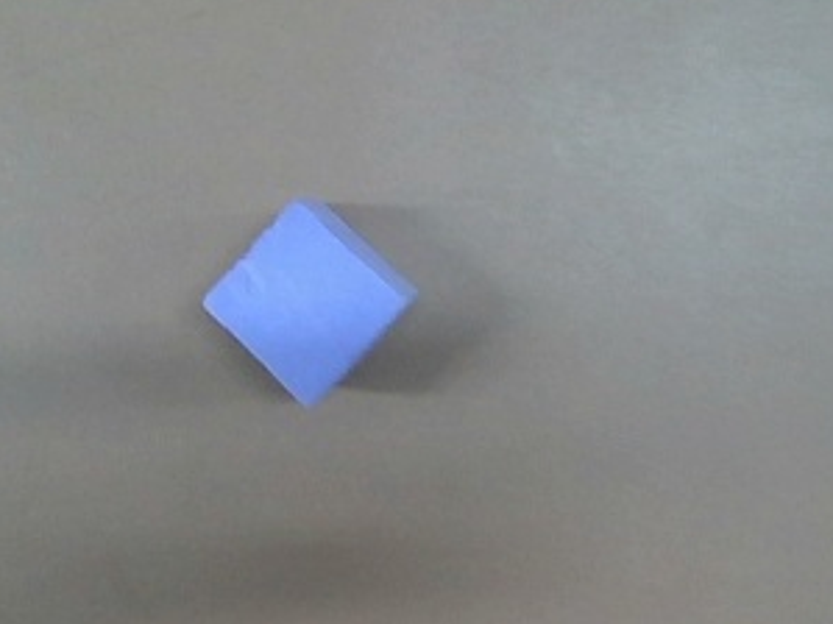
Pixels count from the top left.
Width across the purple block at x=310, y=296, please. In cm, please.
6.1cm, roughly.
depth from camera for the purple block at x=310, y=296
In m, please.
0.422m from the camera.
